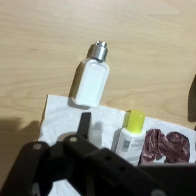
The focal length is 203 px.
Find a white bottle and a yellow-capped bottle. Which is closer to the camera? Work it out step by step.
White bottle: pixel (93, 80), depth ≈ 24.4 cm
Yellow-capped bottle: pixel (132, 138), depth ≈ 28.4 cm
Compare the depths: 24.4 < 28.4
Closer to the camera: white bottle
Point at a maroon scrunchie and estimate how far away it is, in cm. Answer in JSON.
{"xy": [166, 145], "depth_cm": 31.1}
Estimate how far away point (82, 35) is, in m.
0.245
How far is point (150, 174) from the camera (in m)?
0.086
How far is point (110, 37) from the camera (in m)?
0.259
